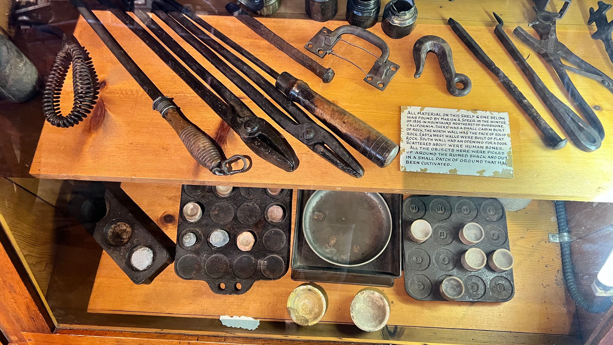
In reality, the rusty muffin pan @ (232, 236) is 19 centimeters wide.
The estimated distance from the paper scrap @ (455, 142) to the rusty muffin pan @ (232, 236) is 39 centimeters.
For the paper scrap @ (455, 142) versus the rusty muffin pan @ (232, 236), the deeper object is the rusty muffin pan.
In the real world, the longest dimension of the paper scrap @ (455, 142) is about 14 centimeters.
